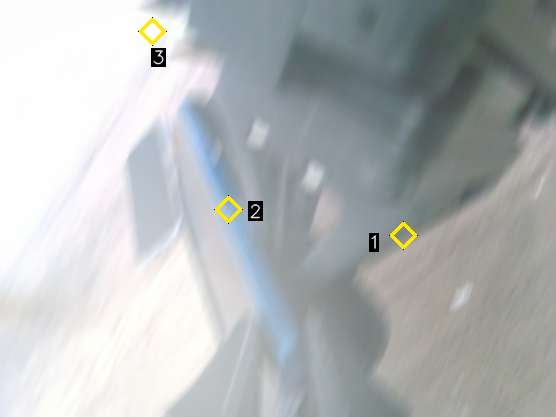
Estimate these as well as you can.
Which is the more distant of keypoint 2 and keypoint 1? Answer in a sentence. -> Keypoint 2 sits farther back.
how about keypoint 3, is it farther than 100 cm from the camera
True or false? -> False
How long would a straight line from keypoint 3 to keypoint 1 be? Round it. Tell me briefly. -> Close to 54 cm.
